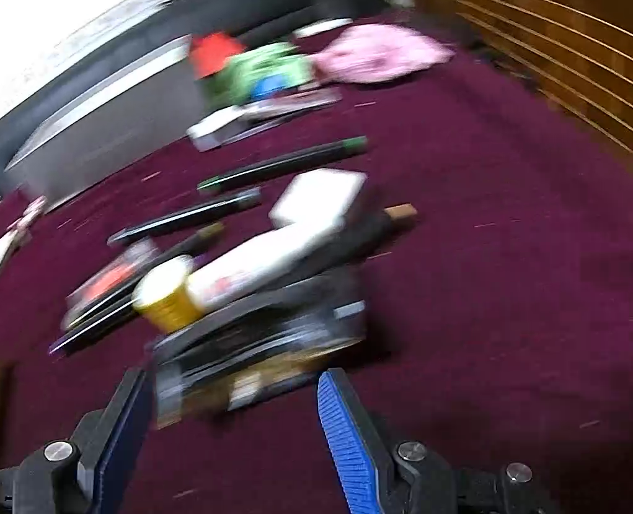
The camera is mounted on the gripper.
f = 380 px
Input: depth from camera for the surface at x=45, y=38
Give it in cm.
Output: 115.2cm.
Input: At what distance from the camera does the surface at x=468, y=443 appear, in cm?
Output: I'd estimate 15.8cm.
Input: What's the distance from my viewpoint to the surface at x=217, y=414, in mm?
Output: 201mm.
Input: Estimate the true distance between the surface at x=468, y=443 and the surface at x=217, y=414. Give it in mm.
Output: Looks like 139mm.
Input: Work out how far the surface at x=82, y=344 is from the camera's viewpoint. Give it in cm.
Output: About 26.2cm from the camera.
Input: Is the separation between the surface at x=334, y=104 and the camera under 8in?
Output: no
